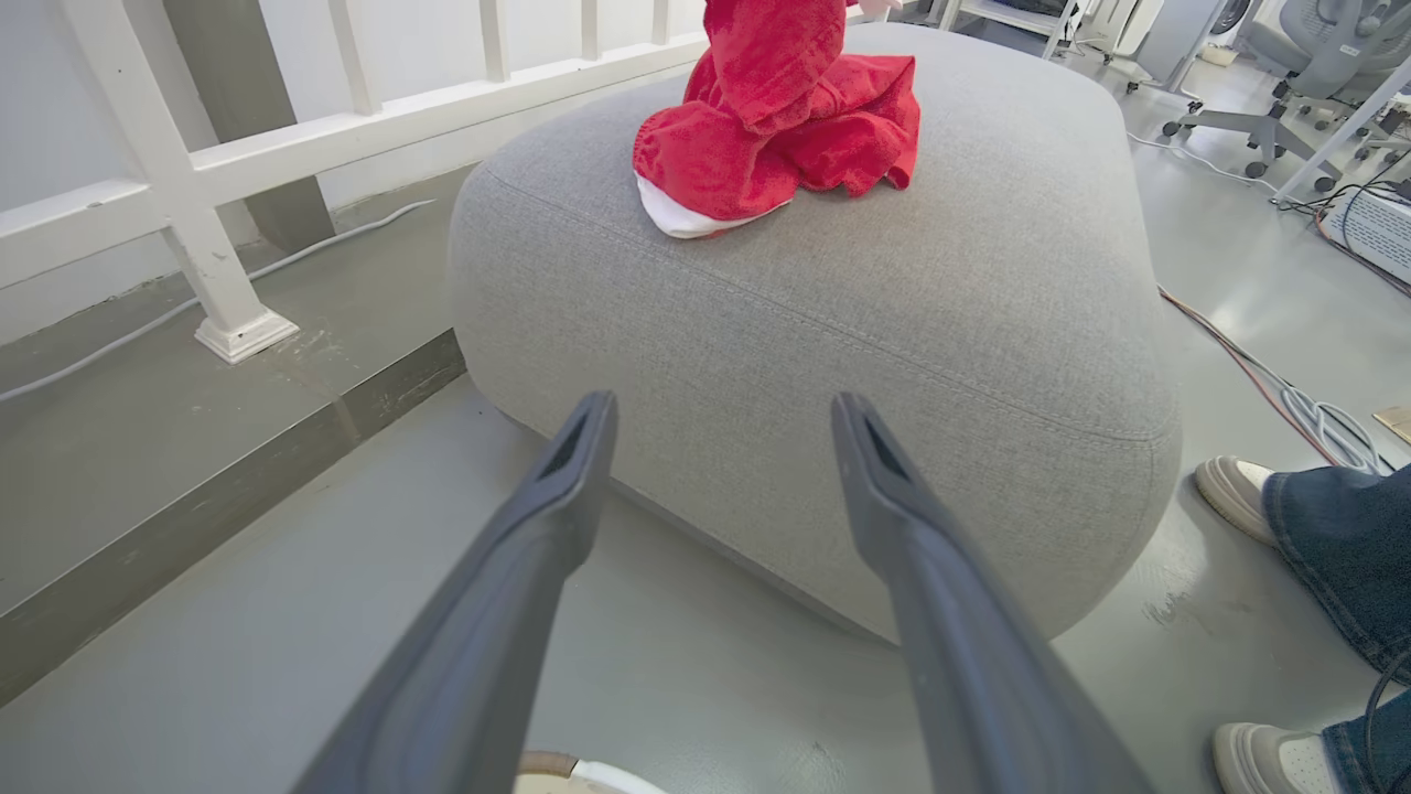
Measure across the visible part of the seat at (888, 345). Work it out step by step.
Real size: about 50.1 cm
Edges: (531, 429), (1155, 283)
Size in the image = sqrt((1155 - 531)^2 + (429 - 283)^2) = 641 px
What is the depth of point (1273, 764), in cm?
39.7
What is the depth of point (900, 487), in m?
0.08
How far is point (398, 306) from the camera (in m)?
0.64
